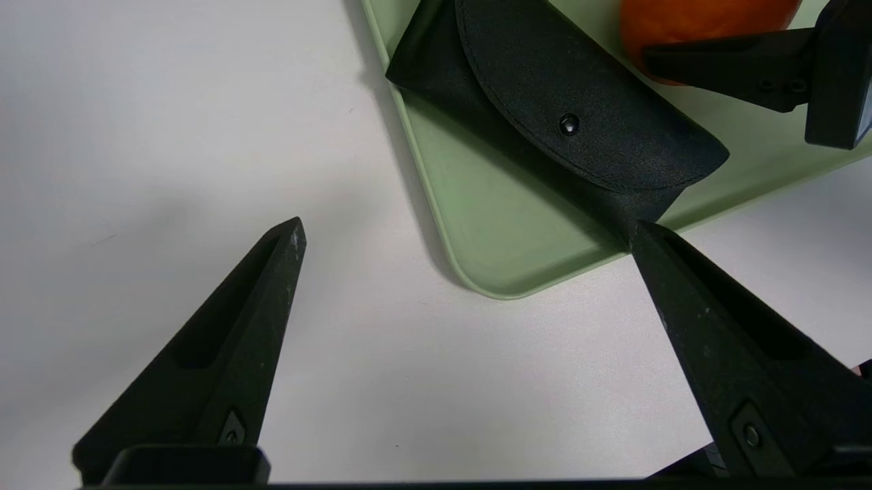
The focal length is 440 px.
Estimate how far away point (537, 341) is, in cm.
24.8
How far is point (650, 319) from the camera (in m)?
0.264
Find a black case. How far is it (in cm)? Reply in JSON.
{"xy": [494, 56], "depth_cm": 19.2}
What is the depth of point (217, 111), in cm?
20.8
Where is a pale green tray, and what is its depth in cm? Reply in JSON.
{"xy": [522, 242], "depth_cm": 24.1}
